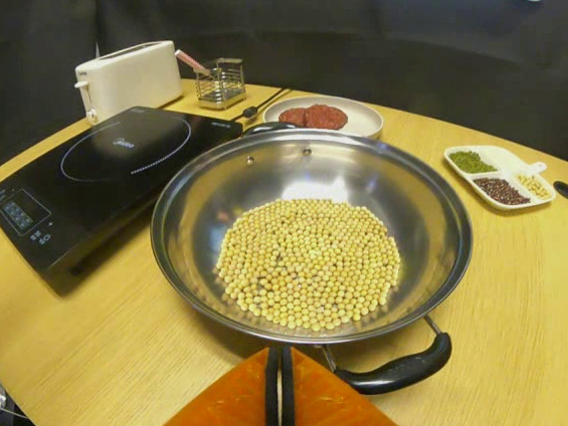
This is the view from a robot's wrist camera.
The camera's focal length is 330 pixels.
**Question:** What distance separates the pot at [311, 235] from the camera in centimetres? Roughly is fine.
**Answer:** About 31 cm

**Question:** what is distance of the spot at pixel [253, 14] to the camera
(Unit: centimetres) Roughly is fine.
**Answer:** About 60 cm

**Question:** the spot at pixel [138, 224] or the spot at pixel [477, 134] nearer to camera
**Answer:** The spot at pixel [138, 224]

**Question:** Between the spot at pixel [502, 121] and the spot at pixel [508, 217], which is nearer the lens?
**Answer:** The spot at pixel [508, 217]

